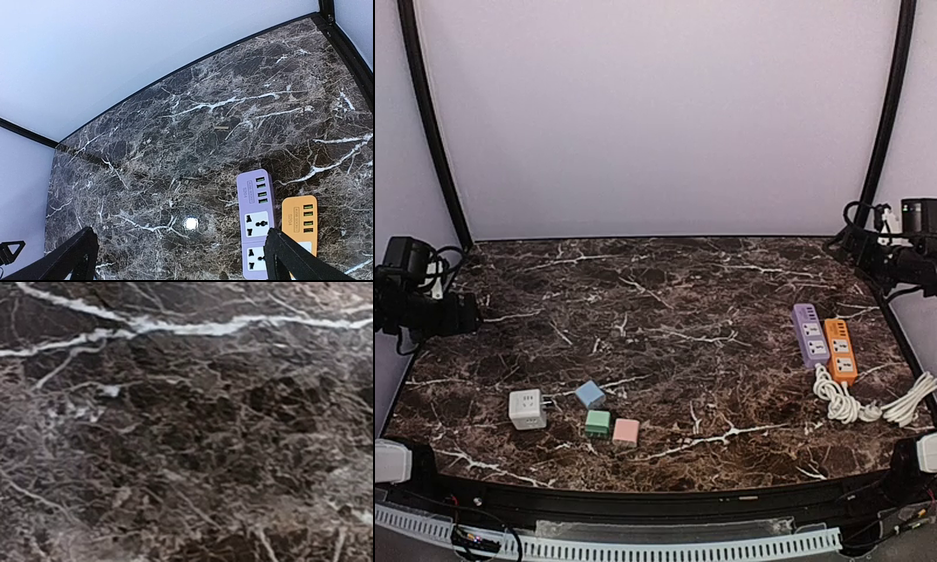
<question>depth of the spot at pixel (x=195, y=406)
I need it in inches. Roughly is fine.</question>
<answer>10 inches.</answer>
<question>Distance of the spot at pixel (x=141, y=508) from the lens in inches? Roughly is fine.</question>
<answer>9 inches.</answer>
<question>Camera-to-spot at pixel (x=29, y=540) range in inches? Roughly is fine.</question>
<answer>9 inches.</answer>
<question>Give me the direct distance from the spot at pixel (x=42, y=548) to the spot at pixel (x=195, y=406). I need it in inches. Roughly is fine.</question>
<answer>4 inches.</answer>
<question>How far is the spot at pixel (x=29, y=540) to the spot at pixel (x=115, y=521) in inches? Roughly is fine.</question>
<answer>2 inches.</answer>
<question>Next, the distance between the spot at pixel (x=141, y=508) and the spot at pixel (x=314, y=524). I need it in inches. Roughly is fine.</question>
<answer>3 inches.</answer>
